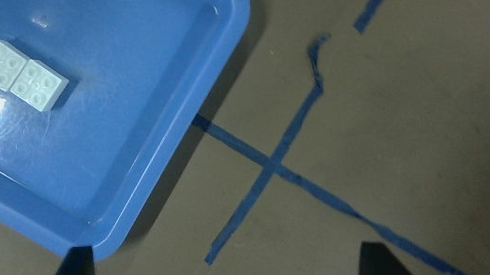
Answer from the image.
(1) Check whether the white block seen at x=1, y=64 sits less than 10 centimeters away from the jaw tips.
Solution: no
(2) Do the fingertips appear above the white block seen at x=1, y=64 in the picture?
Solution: no
